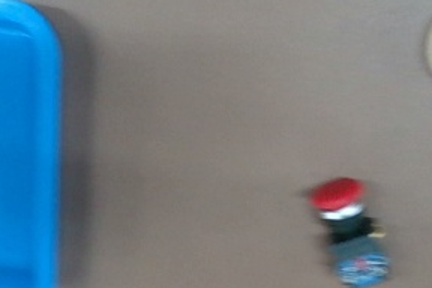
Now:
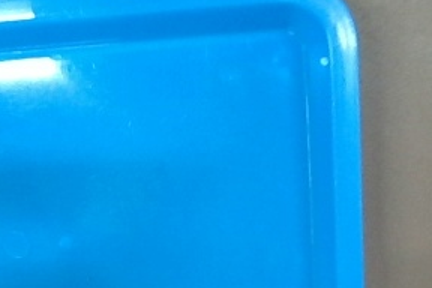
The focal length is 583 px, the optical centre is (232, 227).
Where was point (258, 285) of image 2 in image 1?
[0, 209]
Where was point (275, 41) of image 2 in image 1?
[20, 39]
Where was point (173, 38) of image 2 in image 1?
out of view
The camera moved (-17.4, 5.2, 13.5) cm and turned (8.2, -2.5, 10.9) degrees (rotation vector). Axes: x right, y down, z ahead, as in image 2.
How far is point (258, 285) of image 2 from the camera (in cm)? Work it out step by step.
In image 1: (0, 209)
Lens distortion: small
Corrected for the turn = (0, 209) rotated by (-8.2, 2.5, -10.9) degrees = (35, 334)
Disparity in x = 35 - 258 = -223 px
Pixels from centre = 35 - 232 = -197 px
Depth = (focal length * move right - pixels from centre * move ahead) / disparity = (583 * (-17.4) - (-197) * 13.5) / (-223) = (-10144.2 - (-2659.5)) / (-223) = -7484.7 / (-223) = 33.6 cm
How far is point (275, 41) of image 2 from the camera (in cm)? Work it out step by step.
In image 1: (20, 39)
Lens distortion: small
Corrected for the turn = (20, 39) rotated by (-8.2, 2.5, -10.9) degrees = (32, 168)
Disparity in x = 32 - 275 = -243 px
Pixels from centre = 32 - 232 = -200 px
Depth = (focal length * move right - pixels from centre * move ahead) / disparity = (583 * (-17.4) - (-200) * 13.5) / (-243) = (-10144.2 - (-2700)) / (-243) = -7444.2 / (-243) = 30.6 cm
